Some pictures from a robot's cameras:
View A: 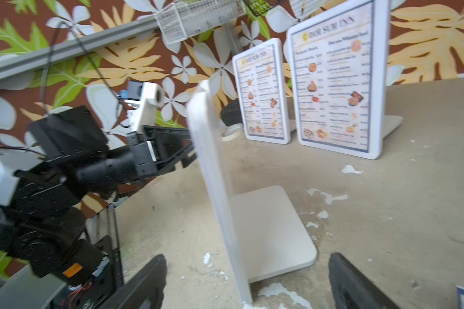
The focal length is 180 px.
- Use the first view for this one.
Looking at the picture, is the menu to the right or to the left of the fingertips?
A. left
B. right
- B.
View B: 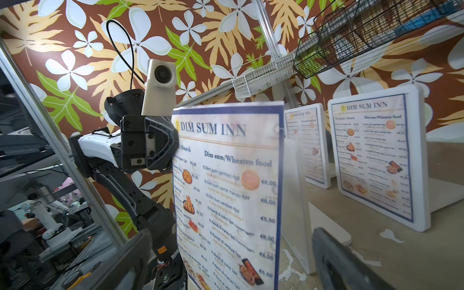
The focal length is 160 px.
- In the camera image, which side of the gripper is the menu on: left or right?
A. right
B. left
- A.
